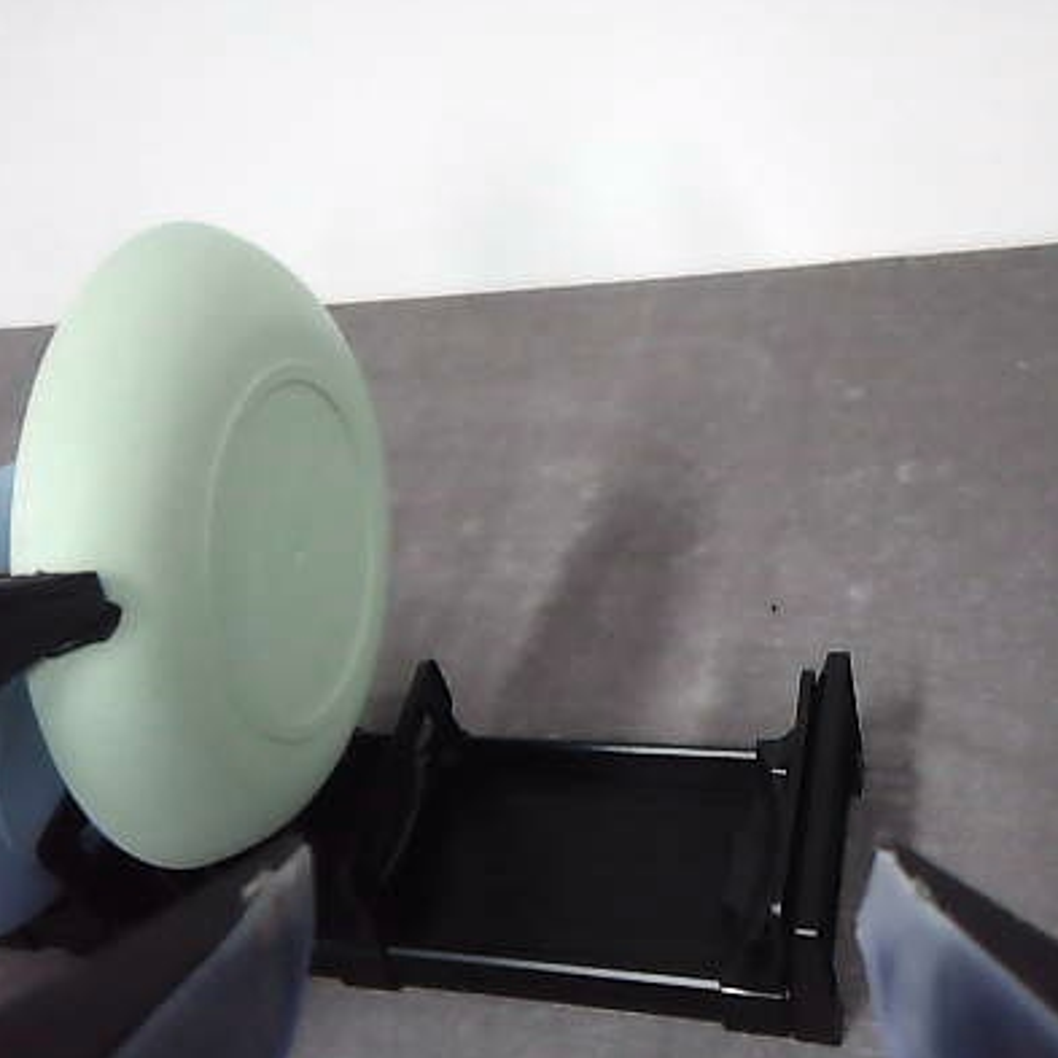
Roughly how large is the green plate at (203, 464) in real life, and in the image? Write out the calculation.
Physical span ≈ 19.1 cm
Opposite edges: (199, 227), (199, 865)
Apparent span = 865 - 227 = 638 px
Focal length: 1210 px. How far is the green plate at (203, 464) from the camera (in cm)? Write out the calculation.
Distance from the camera = focal length × physical span / apparent span = 1210 × 19.1 / 638 = 36.2 cm
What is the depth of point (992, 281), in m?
0.701
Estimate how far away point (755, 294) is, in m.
0.749
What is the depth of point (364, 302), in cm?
84.8
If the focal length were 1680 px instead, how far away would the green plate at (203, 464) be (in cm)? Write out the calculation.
Distance from the camera = focal length × physical span / apparent span = 1680 × 19.1 / 638 = 50.3 cm
